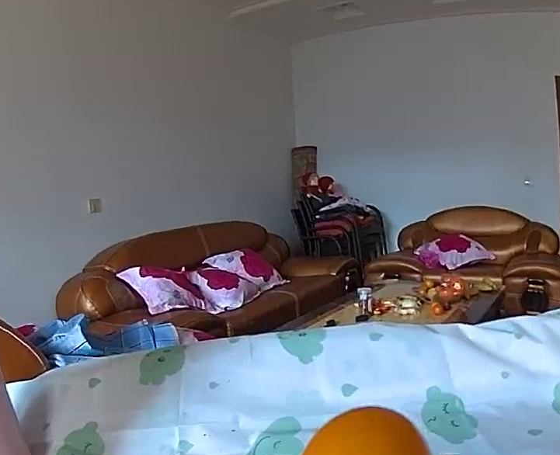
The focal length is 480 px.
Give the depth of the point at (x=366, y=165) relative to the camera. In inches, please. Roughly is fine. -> ~181 inches.
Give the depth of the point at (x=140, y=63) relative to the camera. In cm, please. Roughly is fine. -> ~325 centimeters.
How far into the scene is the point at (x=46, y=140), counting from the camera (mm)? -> ~2595 millimeters.
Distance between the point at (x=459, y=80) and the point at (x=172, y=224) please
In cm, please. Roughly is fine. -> ~284 centimeters.
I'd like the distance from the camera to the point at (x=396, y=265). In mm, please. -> ~3438 millimeters.
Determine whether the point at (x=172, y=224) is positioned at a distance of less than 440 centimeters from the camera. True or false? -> True.
